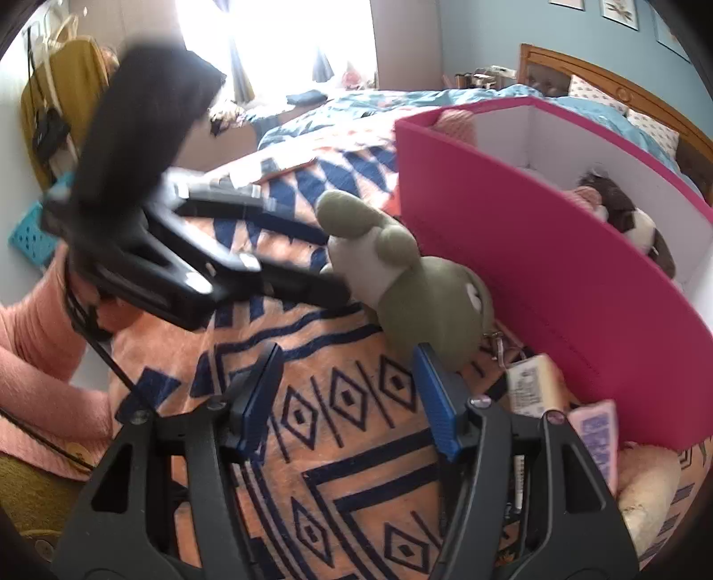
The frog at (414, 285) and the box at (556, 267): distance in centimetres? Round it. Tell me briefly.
About 8 cm, straight-line.

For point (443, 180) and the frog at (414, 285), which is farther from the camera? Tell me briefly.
point (443, 180)

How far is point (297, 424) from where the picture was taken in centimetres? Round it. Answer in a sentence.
I'd say 14 cm.

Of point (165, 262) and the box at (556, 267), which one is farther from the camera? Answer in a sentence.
The farther one is the box at (556, 267).

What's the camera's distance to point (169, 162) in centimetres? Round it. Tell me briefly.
12 cm or so.

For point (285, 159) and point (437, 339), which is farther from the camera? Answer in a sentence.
Point (285, 159), it's more distant.

